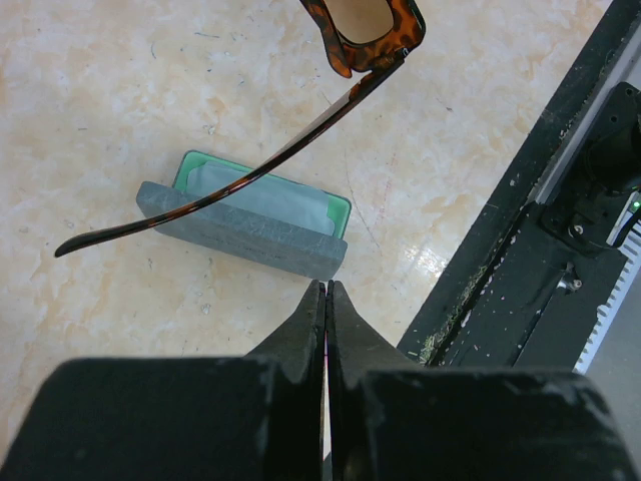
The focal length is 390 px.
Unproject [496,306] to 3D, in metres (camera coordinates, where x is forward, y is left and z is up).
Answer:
(0.381, -0.167, -0.064)

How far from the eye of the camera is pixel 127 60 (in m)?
0.38

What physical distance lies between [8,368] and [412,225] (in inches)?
14.94

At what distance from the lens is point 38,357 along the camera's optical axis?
332 millimetres

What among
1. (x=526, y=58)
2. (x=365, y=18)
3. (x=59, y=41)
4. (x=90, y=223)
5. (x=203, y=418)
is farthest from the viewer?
(x=526, y=58)

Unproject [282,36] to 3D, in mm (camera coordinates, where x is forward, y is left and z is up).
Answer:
(403, 44, 212)

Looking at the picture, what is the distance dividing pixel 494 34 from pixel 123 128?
40.4cm

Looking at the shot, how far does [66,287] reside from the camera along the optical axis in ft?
1.12

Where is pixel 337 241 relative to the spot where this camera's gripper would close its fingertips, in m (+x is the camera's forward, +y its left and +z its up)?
(0.142, -0.007, 0.019)

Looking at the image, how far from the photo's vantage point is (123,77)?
1.239 feet

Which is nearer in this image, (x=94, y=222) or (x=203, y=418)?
(x=203, y=418)

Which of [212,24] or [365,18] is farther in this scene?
[212,24]

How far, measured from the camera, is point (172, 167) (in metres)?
0.37

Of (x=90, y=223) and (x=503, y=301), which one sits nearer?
(x=90, y=223)

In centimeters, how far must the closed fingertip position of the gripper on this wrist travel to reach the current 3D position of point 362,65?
10.0

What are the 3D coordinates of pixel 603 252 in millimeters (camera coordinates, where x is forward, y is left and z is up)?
(395, -283, -11)

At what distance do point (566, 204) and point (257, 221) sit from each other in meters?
0.32

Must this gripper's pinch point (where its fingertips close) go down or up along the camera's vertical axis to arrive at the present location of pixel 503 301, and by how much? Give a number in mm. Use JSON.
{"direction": "down", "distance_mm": 40}

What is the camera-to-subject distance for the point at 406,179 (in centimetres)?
39.3

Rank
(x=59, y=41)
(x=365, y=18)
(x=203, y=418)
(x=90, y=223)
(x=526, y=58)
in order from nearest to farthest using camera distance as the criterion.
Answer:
(x=203, y=418) → (x=365, y=18) → (x=90, y=223) → (x=59, y=41) → (x=526, y=58)

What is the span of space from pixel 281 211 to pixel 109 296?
17.1cm

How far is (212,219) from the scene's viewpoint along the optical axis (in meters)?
0.28

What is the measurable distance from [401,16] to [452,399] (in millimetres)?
154

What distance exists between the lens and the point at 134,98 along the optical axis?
1.233 feet

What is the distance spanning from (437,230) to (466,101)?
14.6 cm

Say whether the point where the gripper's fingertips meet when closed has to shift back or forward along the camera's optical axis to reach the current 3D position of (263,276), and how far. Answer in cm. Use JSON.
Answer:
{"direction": "forward", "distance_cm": 21.4}

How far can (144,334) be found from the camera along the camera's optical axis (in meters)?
0.34
